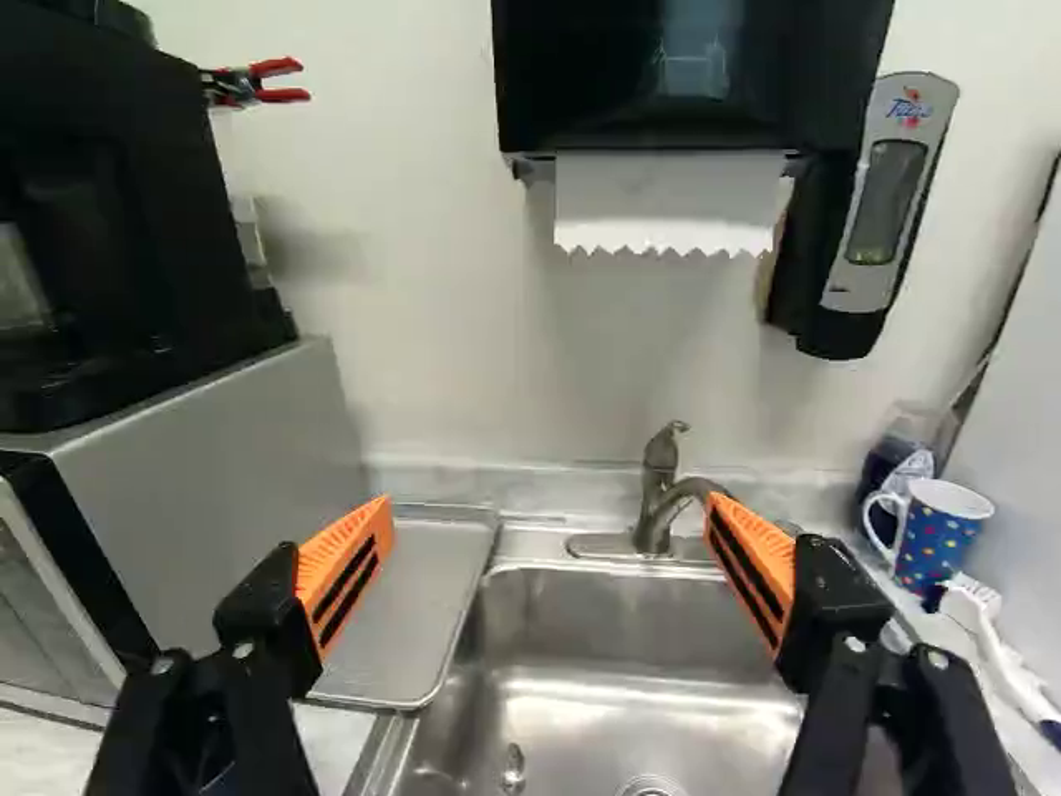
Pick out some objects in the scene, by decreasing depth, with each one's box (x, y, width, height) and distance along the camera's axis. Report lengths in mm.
1. stainless steel sink: [346, 561, 456, 235], 616 mm
2. metal faucet: [567, 420, 162, 144], 526 mm
3. blue polka dot mug: [862, 478, 133, 117], 486 mm
4. gray metal tray: [310, 506, 189, 204], 464 mm
5. red clamp: [201, 56, 111, 52], 403 mm
6. white paper towel: [554, 153, 237, 102], 351 mm
7. silver microwave: [0, 338, 368, 368], 299 mm
8. black paper towel dispenser: [492, 0, 402, 164], 285 mm

